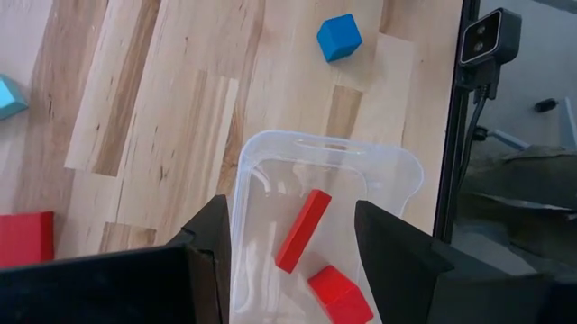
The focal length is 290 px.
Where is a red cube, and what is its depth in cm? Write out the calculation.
Pixel: (337, 292)
Edges: (324, 308), (357, 287)
Apparent size = √((357 − 324)² + (308 − 287)²) = 39 px
Actual size ≈ 3.0 cm
Depth = focal length × actual size ÷ apparent size = 290 × 3.0 ÷ 39 = 22.3 cm
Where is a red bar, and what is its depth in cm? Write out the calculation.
Pixel: (313, 210)
Edges: (282, 268), (322, 192)
Apparent size = √((322 − 282)² + (268 − 192)²) = 86 px
Actual size ≈ 7.5 cm
Depth = focal length × actual size ÷ apparent size = 290 × 7.5 ÷ 86 = 25.3 cm
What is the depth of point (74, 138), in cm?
25.7
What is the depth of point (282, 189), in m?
0.29
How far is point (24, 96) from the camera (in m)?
0.25
